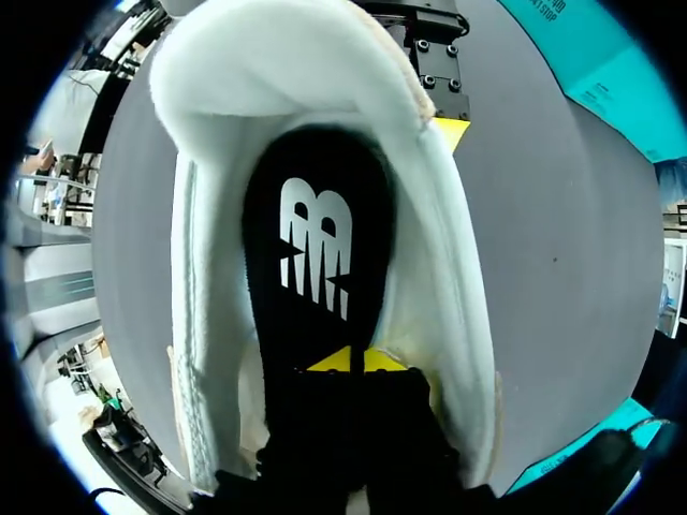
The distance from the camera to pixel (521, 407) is 12.7 cm.
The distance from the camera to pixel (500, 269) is 12.1 cm.
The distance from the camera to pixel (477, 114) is 11.3 cm.
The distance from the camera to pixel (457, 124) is 7.4 cm.
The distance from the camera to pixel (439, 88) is 6.8 cm.
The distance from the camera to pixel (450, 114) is 7.1 cm.
